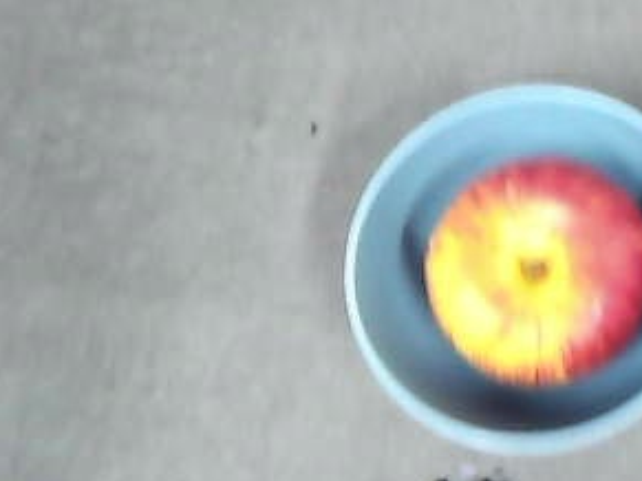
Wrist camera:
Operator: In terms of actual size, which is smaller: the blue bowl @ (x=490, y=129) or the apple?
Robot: the apple
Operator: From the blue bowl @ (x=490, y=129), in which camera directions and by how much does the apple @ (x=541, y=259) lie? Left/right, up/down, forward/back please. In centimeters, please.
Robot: 1.5 cm right, 4.8 cm down, 3.4 cm back
